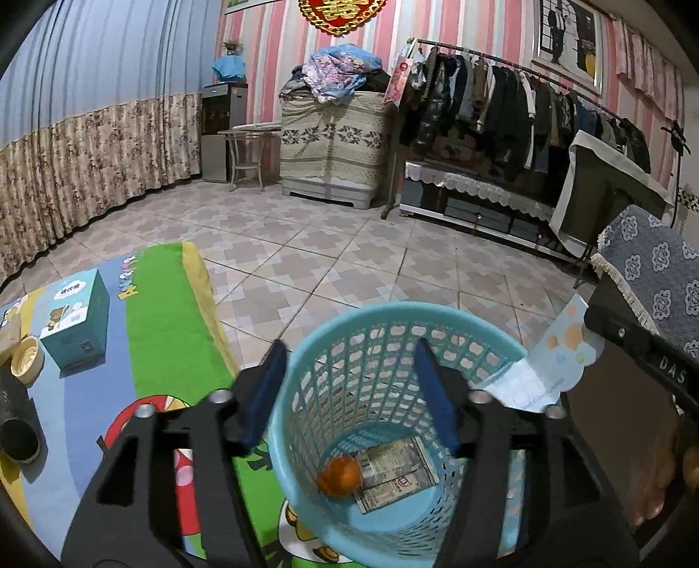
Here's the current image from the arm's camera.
[request] Depth estimate for the colourful mat near x=161, y=315, please.
[reply] 0.8 ft
[request] Let me know the depth of the orange peel near x=340, y=474.
[reply] 0.9 ft
[request] farther from camera: the spot at pixel x=306, y=117 or the spot at pixel x=520, y=146?
[reply] The spot at pixel x=306, y=117
